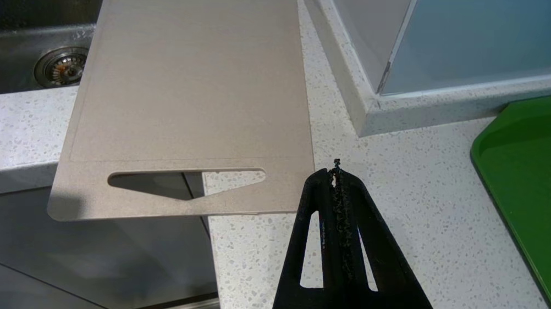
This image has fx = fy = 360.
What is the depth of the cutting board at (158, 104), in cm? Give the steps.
Real size ≈ 24.9 cm
Opposite edges: (73, 108), (306, 99)
Apparent size = √((306 − 73)² + (108 − 99)²) = 233 px
Distance = focal length × real size / apparent size = 360 × 24.9 / 233 = 38.5 cm
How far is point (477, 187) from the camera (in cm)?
36.4
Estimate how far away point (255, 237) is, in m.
0.317
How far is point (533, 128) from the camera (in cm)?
39.0
